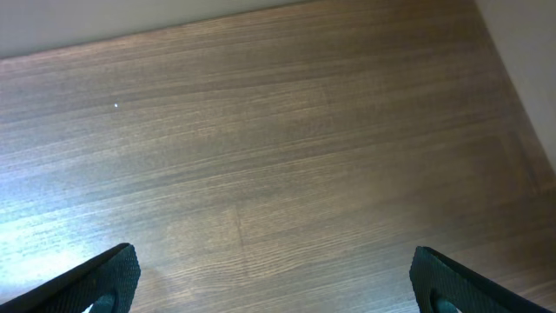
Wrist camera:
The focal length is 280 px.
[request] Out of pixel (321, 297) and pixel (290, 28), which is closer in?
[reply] pixel (321, 297)
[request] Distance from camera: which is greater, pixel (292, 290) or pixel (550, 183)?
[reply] pixel (550, 183)
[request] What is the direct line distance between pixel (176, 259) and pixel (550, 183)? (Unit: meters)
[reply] 0.562 m
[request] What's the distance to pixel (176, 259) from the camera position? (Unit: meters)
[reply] 0.362 m
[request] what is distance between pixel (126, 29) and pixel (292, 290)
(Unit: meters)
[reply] 0.439 m
